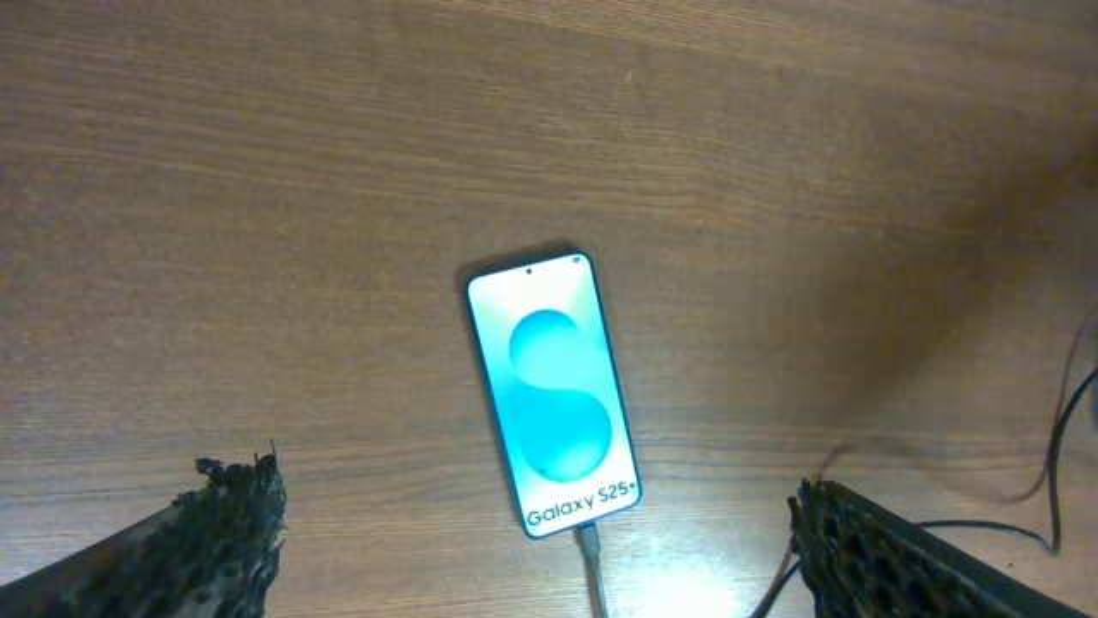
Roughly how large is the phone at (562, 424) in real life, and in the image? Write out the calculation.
True span ≈ 15.6 cm
Edges: (525, 263), (585, 520)
Span in pixels = √((585 - 525)² + (520 - 263)²) = 264 px
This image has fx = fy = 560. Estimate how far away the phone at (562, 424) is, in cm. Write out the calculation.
Distance = focal length × true span / span in pixels = 560 × 15.6 / 264 = 33.1 cm
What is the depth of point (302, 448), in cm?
29.7
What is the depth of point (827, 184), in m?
0.376
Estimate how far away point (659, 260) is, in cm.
34.6
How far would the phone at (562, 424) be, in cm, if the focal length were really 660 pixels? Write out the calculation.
Distance = focal length × true span / span in pixels = 660 × 15.6 / 264 = 39.0 cm
